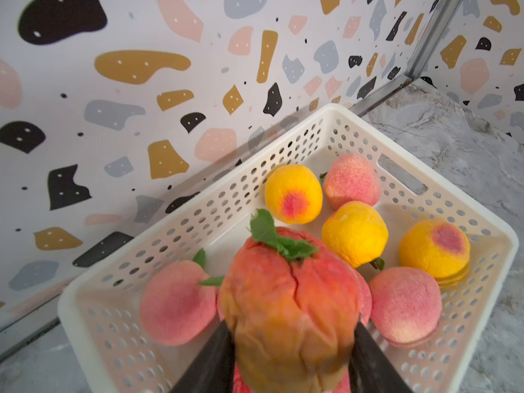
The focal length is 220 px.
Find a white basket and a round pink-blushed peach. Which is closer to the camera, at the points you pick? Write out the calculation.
White basket: pixel (124, 362), depth ≈ 17.3 cm
Round pink-blushed peach: pixel (405, 291), depth ≈ 20.2 cm
Depths: 17.3 < 20.2
Closer to the camera: white basket
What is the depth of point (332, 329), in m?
0.07
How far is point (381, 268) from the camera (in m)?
0.24
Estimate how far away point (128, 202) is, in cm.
23.6
